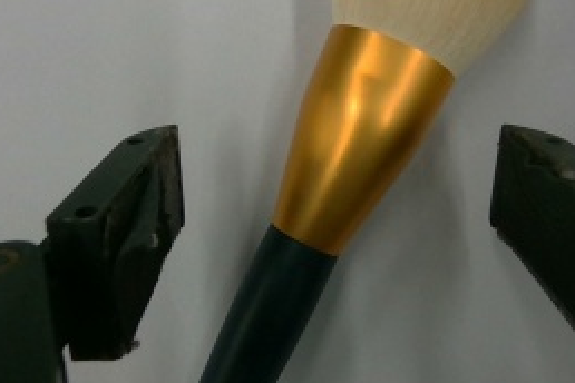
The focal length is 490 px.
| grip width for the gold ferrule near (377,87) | 3 cm |
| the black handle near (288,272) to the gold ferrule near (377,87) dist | 5 cm |
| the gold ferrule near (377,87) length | 5 cm |
